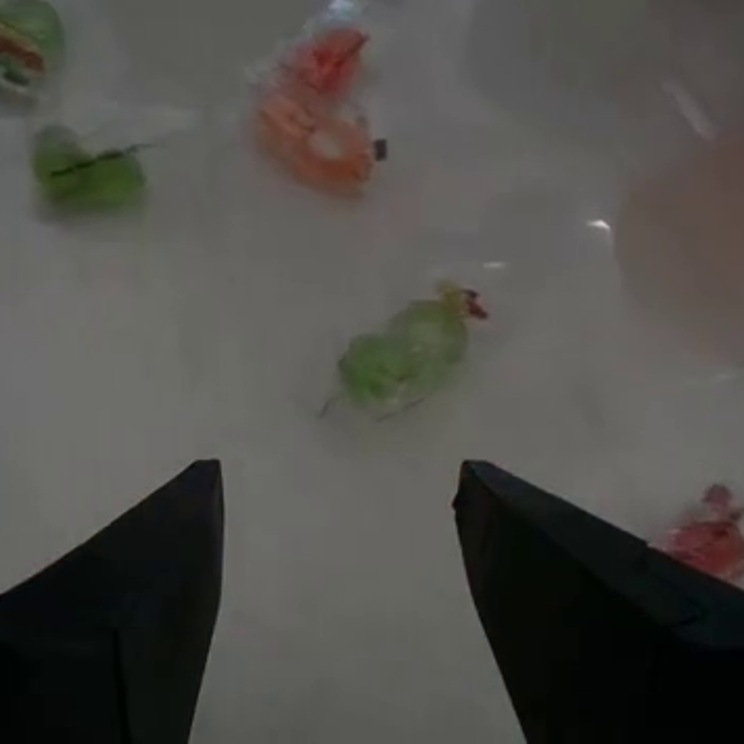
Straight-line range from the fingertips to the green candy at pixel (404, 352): 11 centimeters.
